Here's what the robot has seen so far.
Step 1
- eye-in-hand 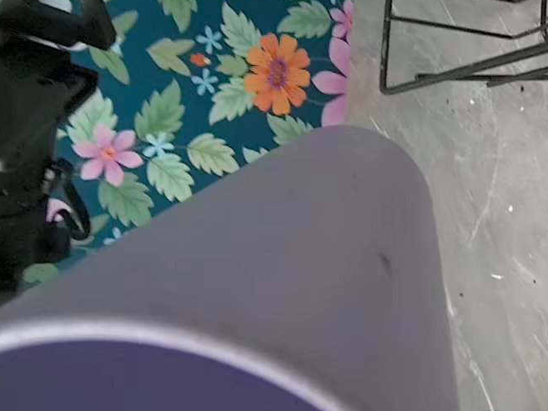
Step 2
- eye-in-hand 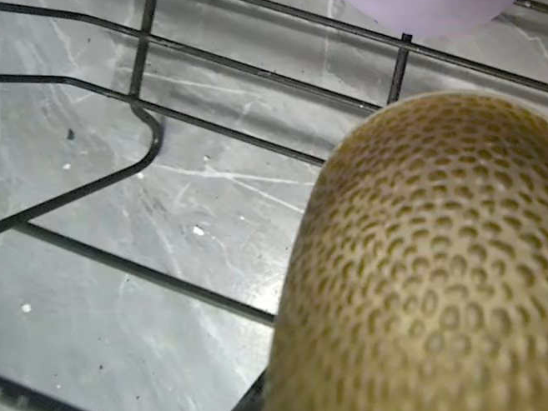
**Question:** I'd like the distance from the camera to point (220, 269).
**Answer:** ~11.3 inches

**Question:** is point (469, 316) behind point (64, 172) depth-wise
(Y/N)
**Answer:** N

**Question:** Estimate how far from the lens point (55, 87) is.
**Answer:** ~12.1 inches

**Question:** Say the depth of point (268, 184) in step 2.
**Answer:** ~10.5 inches

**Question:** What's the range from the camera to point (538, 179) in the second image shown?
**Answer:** ~3.3 inches

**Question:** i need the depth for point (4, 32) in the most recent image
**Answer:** ~12.4 inches

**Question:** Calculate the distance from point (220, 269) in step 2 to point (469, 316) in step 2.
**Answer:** ~8.7 inches

